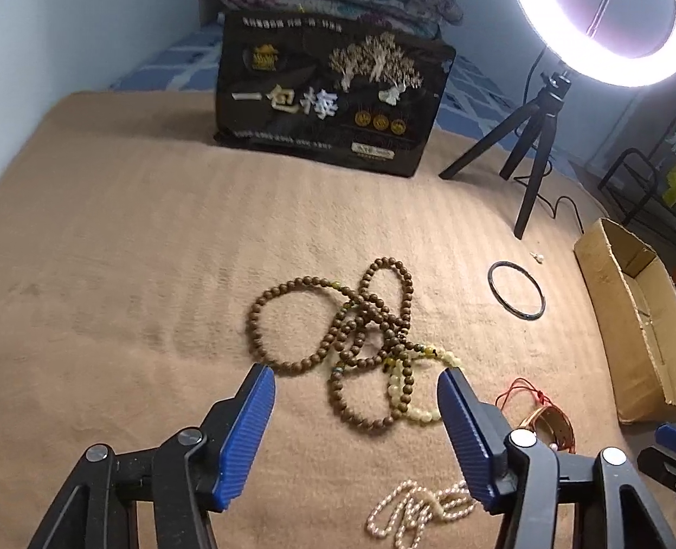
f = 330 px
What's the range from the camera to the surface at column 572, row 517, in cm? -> 16.2cm.
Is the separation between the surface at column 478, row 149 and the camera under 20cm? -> No.
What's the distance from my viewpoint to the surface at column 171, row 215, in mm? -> 262mm.
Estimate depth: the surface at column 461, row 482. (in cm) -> 17.6cm.
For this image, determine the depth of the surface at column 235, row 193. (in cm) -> 29.5cm.
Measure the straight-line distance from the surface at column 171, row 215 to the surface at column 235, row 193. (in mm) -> 63mm.
